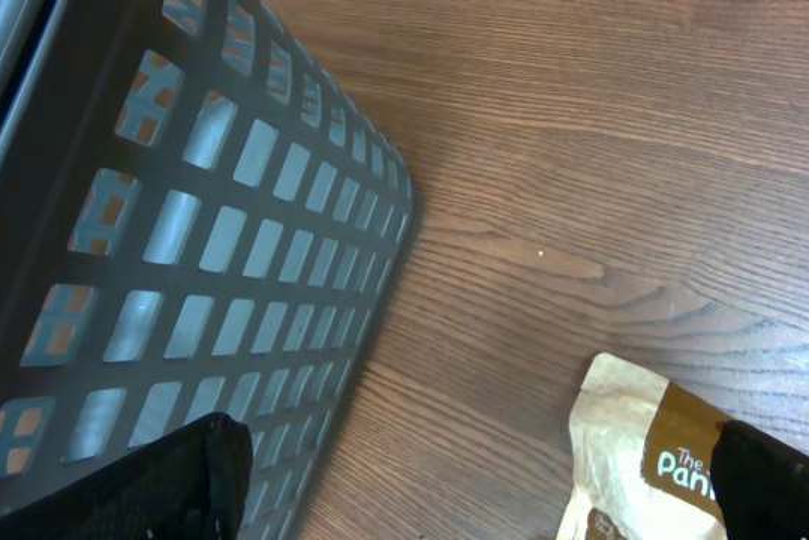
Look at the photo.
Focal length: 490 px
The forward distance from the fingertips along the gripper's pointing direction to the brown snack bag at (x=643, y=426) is 12.7 centimeters.
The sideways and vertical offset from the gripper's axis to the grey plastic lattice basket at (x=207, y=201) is 9.7 centimeters left and 1.7 centimeters up.
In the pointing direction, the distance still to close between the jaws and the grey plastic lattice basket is 9.8 centimeters.
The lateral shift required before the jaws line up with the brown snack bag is 9.1 centimeters right.
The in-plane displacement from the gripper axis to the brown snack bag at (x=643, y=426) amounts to 9.1 centimeters right and 11.8 centimeters down.
